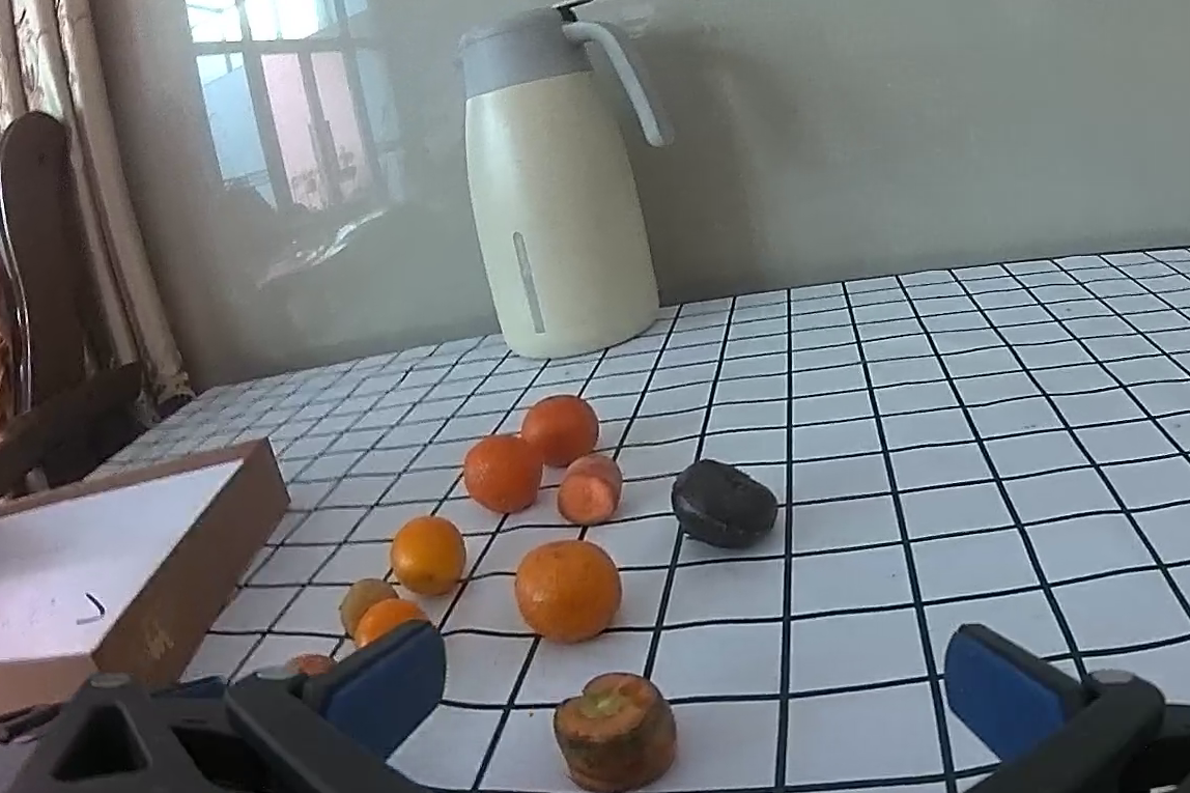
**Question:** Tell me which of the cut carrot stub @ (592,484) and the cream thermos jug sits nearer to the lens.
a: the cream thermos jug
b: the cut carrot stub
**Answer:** b

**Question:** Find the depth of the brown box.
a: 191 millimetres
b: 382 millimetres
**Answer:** b

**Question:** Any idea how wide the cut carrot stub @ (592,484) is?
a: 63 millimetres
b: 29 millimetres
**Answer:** b

